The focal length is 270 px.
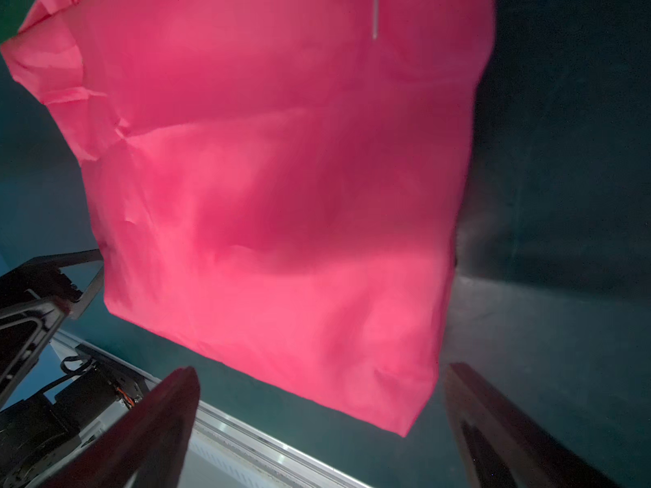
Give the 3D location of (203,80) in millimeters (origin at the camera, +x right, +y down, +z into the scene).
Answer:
(-49, -61, 105)

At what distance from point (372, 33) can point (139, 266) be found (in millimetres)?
184

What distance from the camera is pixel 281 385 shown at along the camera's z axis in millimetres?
161

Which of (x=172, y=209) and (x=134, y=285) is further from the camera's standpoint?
(x=134, y=285)

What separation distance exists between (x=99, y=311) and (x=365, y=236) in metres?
0.423

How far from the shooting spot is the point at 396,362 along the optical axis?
0.417ft

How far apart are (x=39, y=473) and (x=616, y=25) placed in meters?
0.649

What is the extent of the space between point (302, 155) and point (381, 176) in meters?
0.032

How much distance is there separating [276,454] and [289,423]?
0.205 feet

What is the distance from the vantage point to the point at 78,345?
47.1cm

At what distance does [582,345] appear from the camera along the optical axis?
0.118m

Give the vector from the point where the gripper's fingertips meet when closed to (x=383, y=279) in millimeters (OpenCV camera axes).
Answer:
(28, -34, 20)

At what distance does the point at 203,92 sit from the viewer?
107mm

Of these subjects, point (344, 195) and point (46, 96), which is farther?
point (46, 96)

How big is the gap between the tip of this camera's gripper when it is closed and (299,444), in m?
0.199

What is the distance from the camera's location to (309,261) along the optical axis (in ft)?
0.406

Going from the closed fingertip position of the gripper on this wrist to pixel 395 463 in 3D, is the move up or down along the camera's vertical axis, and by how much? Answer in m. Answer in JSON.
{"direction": "down", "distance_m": 0.097}

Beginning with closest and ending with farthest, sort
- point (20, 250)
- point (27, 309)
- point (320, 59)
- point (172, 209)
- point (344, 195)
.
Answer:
point (320, 59) → point (344, 195) → point (172, 209) → point (27, 309) → point (20, 250)

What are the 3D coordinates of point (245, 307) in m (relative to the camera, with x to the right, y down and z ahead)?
(-0.043, 0.031, 0.144)

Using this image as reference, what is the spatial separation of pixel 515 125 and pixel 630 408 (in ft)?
0.392

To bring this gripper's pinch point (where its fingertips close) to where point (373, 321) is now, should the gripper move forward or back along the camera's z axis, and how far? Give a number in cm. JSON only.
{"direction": "forward", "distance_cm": 2.8}

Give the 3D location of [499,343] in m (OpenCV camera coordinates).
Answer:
(0.080, 0.043, 0.132)

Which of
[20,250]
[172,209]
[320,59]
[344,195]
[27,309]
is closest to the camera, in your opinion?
[320,59]

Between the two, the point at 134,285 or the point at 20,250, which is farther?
the point at 20,250

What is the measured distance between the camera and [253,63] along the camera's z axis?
97 millimetres

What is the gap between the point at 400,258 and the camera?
0.366ft

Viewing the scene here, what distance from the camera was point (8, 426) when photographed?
1.098 feet
